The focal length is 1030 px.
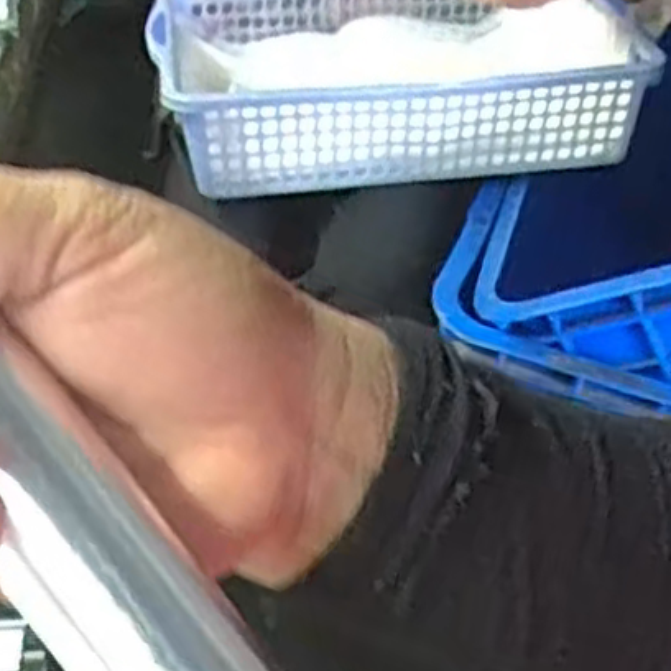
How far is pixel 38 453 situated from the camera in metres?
0.188

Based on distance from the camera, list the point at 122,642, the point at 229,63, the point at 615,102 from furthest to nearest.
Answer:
the point at 229,63, the point at 615,102, the point at 122,642

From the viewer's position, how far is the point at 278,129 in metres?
0.740

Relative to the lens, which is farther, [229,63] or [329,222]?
[229,63]

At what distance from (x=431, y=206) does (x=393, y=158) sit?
0.056m

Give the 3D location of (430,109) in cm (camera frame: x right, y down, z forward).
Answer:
(6.7, -16.0, 73.9)

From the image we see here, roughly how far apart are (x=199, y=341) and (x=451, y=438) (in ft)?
0.199

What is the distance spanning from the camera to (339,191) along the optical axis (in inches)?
31.05

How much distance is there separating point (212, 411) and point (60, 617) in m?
0.046

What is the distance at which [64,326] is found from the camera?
7.53 inches

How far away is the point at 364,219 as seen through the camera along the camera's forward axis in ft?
2.642

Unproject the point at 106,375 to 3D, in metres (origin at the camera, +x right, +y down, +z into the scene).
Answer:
(-0.043, 0.008, 0.195)

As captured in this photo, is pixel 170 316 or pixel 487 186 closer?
pixel 170 316

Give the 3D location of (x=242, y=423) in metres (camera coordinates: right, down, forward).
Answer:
(-0.018, 0.017, 0.202)

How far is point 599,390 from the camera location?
663mm

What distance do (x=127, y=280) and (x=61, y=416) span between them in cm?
2.8

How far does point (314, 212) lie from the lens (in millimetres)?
797

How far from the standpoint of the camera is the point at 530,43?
85.7cm

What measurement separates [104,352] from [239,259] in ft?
0.110

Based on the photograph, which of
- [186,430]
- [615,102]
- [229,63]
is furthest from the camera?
[229,63]

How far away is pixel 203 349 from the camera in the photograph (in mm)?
196

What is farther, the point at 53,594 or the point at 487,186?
the point at 487,186
